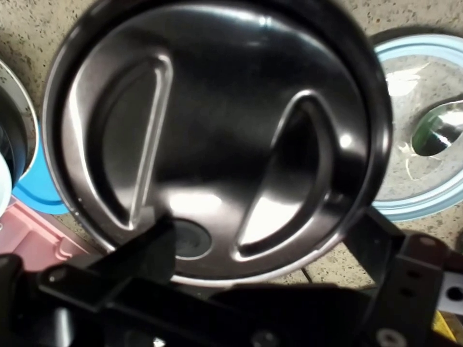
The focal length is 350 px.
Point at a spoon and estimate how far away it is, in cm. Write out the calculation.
Pixel: (442, 124)
Opposite edges: (436, 106), (461, 133)
Size in pixels = sqrt((461 - 436)^2 + (133 - 106)^2) = 37 px
Real size: about 3.3 cm
Depth = focal length * real size / size in pixels = 350 * 3.3 / 37 = 31.2 cm
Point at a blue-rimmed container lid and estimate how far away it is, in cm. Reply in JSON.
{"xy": [434, 63], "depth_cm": 31.0}
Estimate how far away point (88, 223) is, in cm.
15.2
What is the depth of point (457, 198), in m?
0.356
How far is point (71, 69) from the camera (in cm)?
12.6
